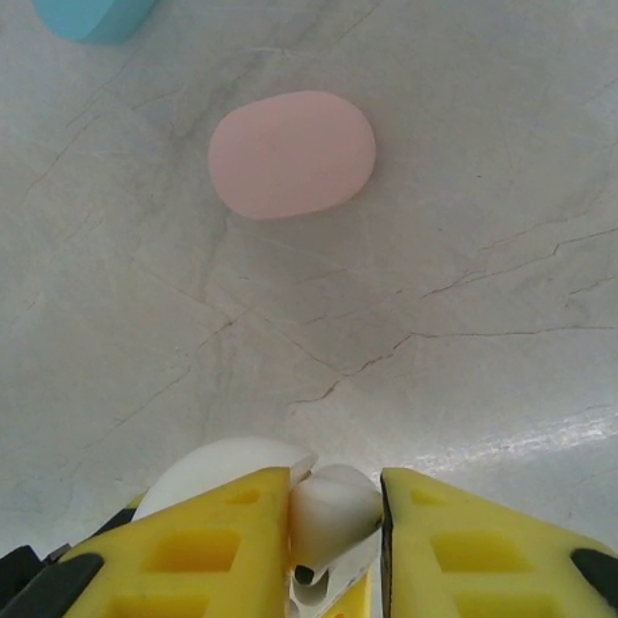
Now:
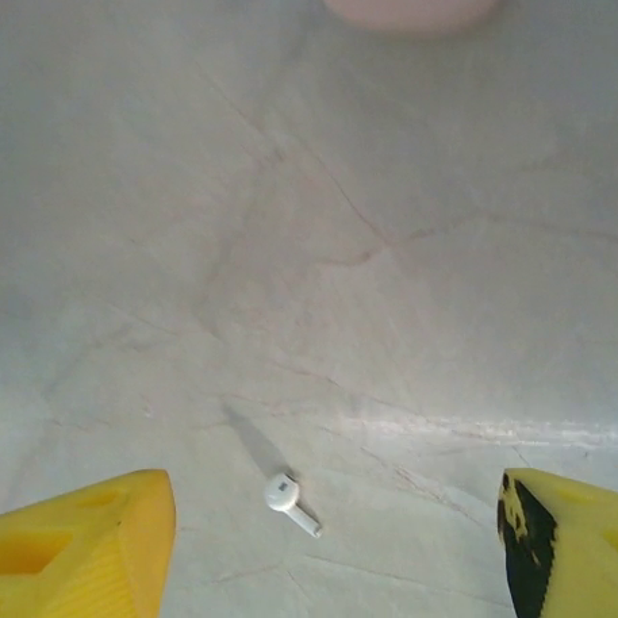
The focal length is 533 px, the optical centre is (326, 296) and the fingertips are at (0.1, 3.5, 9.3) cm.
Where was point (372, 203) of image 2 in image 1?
[322, 345]
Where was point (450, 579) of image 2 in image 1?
out of view
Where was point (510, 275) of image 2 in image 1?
[455, 378]
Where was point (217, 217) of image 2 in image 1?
[191, 384]
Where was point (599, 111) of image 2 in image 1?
[481, 236]
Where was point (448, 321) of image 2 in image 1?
[416, 427]
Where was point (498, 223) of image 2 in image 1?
[431, 339]
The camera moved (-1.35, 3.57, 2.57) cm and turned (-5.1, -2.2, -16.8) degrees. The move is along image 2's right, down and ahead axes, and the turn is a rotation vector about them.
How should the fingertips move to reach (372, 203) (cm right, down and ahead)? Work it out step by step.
In image 1: (322, 345)
Lens distortion: small
Without the rotation = (322, 345) rotated by (5.1, 2.2, 16.8) degrees = (335, 298)
Disparity in y = 298 - 203 = 95 px
Pixels from centre = 298 - 296 = 2 px
Depth = (focal length * move down - pixels from centre * move ahead) / disparity = (533 * 3.57 - 2 * 2.57) / 95 = (1902.81 - 5.14) / 95 = 1897.67 / 95 = 20.0 cm
Right of the camera = (x - centre x) * depth / focal length = (372 - 326) * 20.0 / 533 = 1.7 cm
Down from the camera = (y - centre y) * depth / focal length = (203 - 296) * 20.0 / 533 = -3.5 cm
Offset = (right, down, depth) - fingertips = (1.7, -3.5, 20.0) - (0.1, 3.5, 9.3) = (1.6, -7.0, 10.7) cm
Between the fingers? no
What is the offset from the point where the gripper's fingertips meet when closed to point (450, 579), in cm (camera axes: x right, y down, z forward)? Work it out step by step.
In image 1: out of view, so can't triangulate
Depth ≈ 22.0 cm
Right of the camera = (x - centre x) * depth / focal length = (450 - 326) * 22.0 / 533 = 5.1 cm
Down from the camera = (y - centre y) * depth / focal length = (579 - 296) * 22.0 / 533 = 11.7 cm
Offset = (right, down, depth) - fingertips = (5.1, 11.7, 22.0) - (0.1, 3.5, 9.3) = (5.0, 8.2, 12.7) cm
Between the fingers? no
